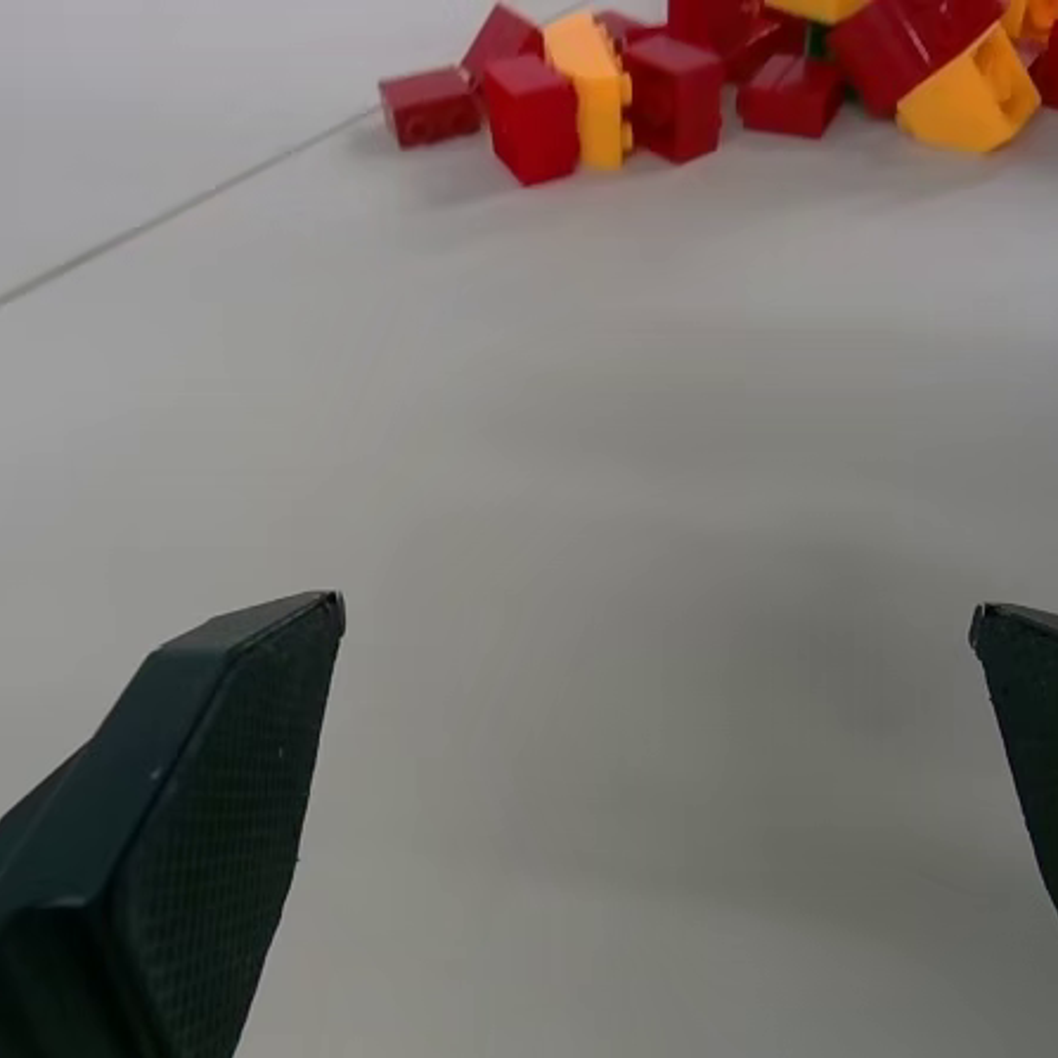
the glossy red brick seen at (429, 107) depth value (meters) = 0.312
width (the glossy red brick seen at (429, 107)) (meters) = 0.031
